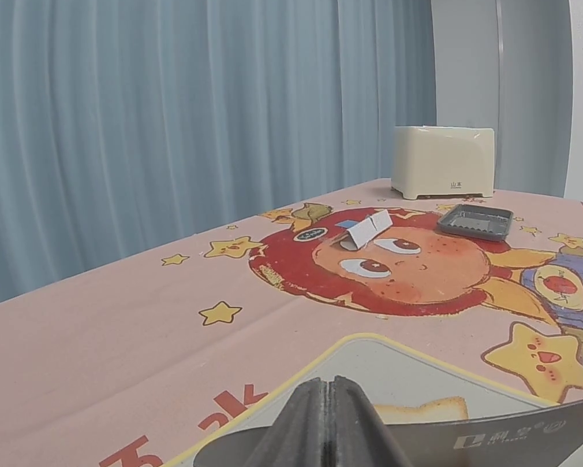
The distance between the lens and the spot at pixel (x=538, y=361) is 158 mm.
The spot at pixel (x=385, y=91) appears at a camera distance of 1814 mm.
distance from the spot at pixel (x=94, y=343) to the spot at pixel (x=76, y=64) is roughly 831 mm
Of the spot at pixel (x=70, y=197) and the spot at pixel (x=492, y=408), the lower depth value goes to the spot at pixel (x=492, y=408).
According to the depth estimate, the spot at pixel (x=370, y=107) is 1713 mm from the camera.
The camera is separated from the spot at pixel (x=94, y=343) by 222 mm.
